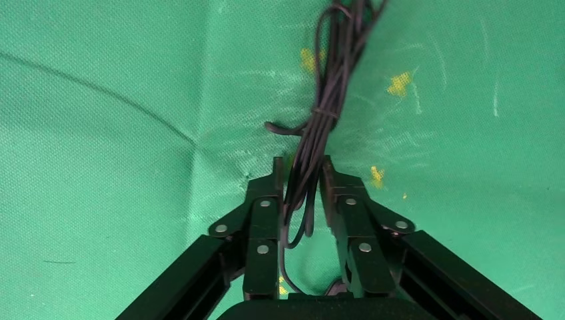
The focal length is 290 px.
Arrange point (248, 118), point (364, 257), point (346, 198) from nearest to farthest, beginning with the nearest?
point (364, 257) → point (346, 198) → point (248, 118)

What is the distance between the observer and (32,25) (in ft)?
0.409

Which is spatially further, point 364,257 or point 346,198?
point 346,198

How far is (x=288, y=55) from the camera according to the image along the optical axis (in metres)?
0.148

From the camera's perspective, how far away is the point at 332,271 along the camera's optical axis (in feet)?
0.643

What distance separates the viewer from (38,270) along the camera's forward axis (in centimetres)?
15.8

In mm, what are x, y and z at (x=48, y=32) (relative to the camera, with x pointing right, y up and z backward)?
(-103, 58, -126)

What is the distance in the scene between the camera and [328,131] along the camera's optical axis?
14.4 cm

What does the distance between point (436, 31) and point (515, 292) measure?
22.3 cm

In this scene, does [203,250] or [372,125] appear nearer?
[203,250]

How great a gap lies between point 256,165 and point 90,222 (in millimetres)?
95

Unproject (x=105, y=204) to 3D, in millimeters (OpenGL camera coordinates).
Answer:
(-95, -22, -154)

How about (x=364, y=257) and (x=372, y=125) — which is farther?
(x=372, y=125)

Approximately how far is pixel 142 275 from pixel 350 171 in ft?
0.454

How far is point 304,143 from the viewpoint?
0.472 feet

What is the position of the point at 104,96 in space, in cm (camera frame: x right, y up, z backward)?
(-8.6, 3.2, -13.8)

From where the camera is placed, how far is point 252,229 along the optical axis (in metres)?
0.096

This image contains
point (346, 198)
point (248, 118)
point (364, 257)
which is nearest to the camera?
point (364, 257)

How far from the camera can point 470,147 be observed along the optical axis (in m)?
0.185

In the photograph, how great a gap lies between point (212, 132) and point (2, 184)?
0.344 feet

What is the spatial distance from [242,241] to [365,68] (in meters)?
0.113

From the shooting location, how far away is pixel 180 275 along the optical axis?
7.8cm

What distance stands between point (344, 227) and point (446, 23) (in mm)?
135
